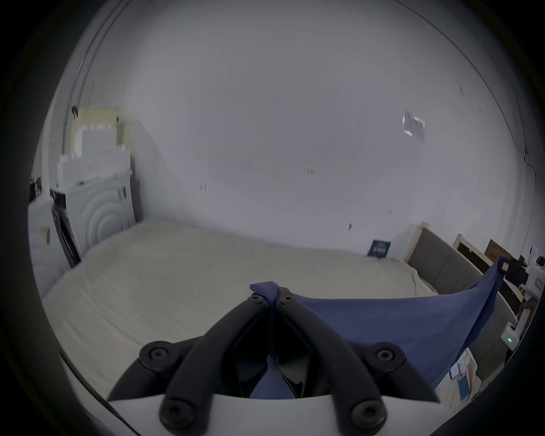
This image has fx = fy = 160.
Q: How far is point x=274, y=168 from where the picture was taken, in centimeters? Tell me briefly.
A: Point x=274, y=168 appears at a camera distance of 88.4 cm.
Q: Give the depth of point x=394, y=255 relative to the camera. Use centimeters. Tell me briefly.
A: Relative to the camera, point x=394, y=255 sits at a depth of 102.1 cm.
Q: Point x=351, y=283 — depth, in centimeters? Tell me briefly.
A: The camera sees point x=351, y=283 at a depth of 71.8 cm.
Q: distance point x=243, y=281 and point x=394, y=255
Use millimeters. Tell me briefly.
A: A straight line from point x=243, y=281 to point x=394, y=255 would be 1148 mm long.
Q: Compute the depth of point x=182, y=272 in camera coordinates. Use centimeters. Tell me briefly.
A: The range from the camera to point x=182, y=272 is 60.5 cm.
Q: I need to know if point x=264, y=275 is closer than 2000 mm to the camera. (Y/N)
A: Y
